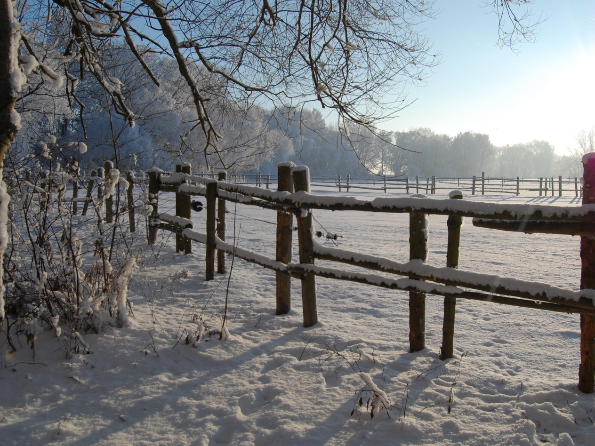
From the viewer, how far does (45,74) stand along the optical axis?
266 centimetres

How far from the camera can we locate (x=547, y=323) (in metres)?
4.09

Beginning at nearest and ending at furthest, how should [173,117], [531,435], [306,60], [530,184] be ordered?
1. [531,435]
2. [306,60]
3. [173,117]
4. [530,184]

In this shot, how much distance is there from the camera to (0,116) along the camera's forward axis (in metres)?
1.53

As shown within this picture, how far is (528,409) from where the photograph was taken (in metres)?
2.38

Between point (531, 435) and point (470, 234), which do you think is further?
point (470, 234)

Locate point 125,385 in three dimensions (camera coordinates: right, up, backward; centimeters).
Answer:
(-115, -109, -277)

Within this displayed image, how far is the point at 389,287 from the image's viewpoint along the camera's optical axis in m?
3.16

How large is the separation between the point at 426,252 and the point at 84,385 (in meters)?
2.64

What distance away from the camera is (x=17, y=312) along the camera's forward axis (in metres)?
3.29

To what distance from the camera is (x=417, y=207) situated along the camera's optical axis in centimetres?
294

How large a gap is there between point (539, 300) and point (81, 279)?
3.55 metres

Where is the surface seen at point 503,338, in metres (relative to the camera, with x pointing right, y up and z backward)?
(1.97, -1.10, -3.74)

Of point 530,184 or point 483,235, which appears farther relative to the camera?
point 530,184

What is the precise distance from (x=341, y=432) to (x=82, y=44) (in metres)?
3.19

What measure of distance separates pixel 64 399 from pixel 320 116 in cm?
617

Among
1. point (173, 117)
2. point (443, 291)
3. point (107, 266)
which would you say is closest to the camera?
point (443, 291)

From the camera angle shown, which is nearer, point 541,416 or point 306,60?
point 541,416

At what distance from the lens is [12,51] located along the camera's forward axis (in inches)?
60.5

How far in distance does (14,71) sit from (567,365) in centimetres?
400

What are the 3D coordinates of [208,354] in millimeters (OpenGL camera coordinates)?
(-699, -1039, -3226)

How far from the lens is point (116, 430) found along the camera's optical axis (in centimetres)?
232

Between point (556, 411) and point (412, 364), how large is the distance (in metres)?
1.00
